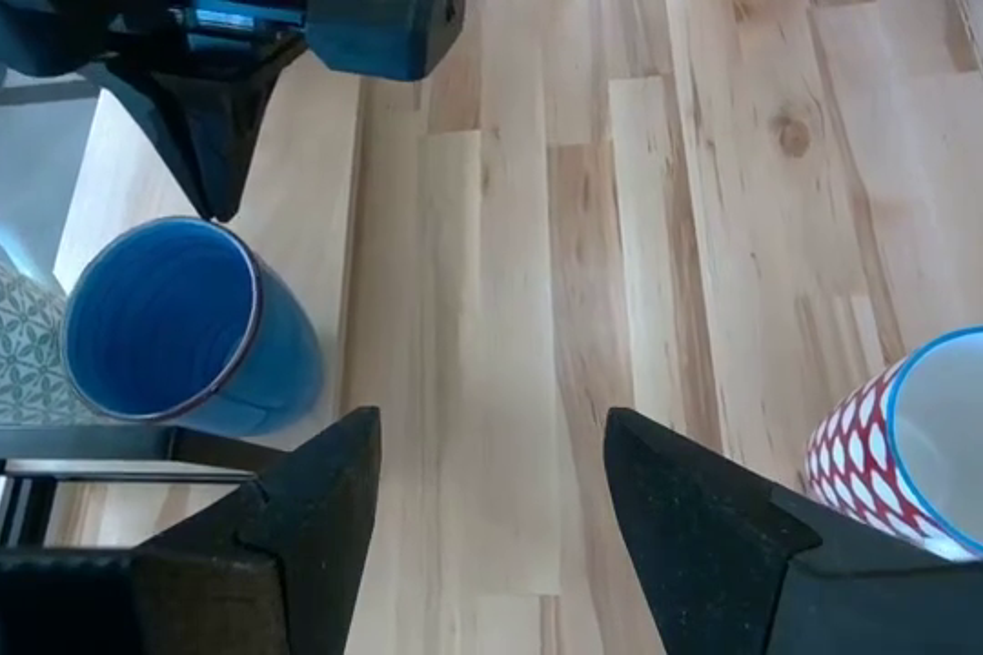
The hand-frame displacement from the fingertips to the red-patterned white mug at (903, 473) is 150 millimeters to the right, 61 millimeters down and 80 millimeters forward.
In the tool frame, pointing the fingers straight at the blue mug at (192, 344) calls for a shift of 136 millimeters to the left and 49 millimeters down.
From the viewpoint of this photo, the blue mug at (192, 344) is 289 millimeters away.
